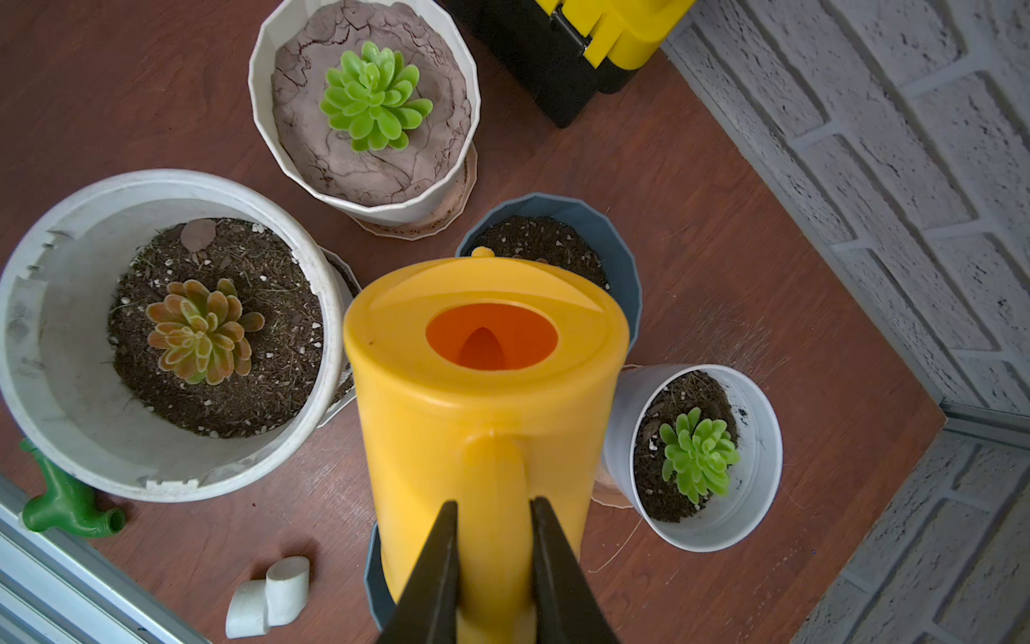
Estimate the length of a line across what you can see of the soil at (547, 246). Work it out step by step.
True span ≈ 10.1 cm
Opposite edges: (479, 229), (602, 261)
Span in pixels = sqrt((602 - 479)^2 + (261 - 229)^2) = 127 px
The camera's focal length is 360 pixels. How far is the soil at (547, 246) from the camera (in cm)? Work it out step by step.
Depth = focal length * true span / span in pixels = 360 * 10.1 / 127 = 28.6 cm
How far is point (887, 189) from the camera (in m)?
0.366
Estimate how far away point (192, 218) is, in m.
0.235
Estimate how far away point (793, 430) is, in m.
0.429
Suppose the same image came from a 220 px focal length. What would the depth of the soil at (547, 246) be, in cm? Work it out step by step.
Depth = focal length * true span / span in pixels = 220 * 10.1 / 127 = 17.5 cm
